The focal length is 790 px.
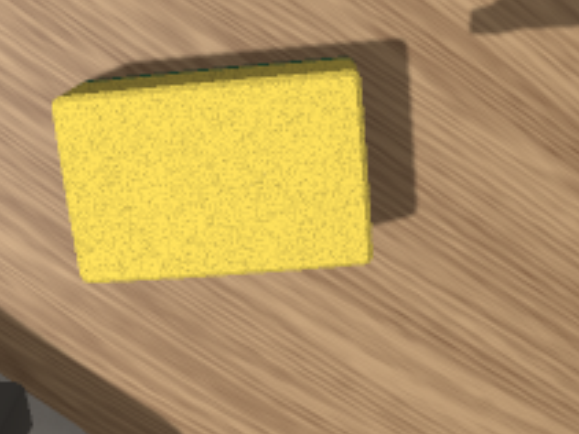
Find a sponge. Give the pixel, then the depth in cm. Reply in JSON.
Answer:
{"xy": [218, 171], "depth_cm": 27.9}

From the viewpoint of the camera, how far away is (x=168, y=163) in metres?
0.279

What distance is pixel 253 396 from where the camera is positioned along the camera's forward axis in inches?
13.96

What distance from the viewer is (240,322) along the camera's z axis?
342 mm

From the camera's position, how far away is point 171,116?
273 millimetres

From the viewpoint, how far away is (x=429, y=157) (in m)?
0.316

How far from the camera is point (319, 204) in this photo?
0.926 ft

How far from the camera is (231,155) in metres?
0.277

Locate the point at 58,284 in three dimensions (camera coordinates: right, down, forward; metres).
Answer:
(-0.101, 0.031, 0.339)

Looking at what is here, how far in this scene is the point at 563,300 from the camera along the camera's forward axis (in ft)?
1.102
